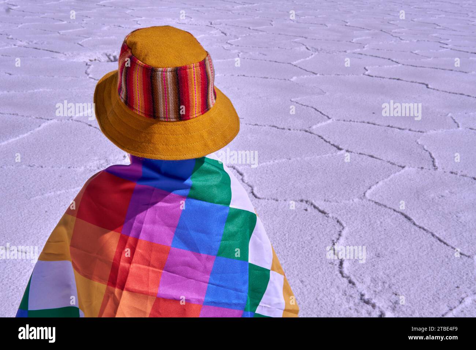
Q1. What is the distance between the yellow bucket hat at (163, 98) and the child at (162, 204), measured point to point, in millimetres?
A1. It comes to 237 millimetres.

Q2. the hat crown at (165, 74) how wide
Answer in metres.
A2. Something like 0.198 metres.

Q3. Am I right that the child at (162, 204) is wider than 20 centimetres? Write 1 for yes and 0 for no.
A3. 1

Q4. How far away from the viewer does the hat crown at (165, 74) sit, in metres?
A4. That's 1.518 metres.

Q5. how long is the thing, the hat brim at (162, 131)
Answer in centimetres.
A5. Best guess, 29.4 centimetres.

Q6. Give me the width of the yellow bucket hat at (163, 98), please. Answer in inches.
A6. Roughly 11.3 inches.

